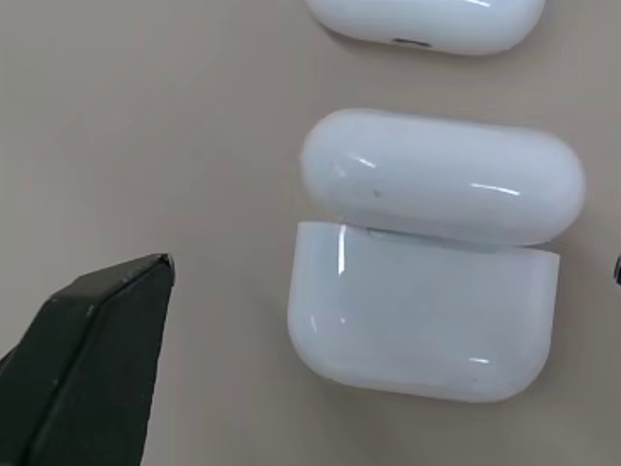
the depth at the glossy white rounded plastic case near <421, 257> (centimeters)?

11.7cm

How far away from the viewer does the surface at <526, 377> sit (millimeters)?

114mm

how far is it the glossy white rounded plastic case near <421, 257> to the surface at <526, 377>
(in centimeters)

2.7cm

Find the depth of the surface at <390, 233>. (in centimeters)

11.6cm

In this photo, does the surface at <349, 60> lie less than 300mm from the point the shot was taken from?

Yes

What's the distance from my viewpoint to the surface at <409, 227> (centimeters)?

11.2cm

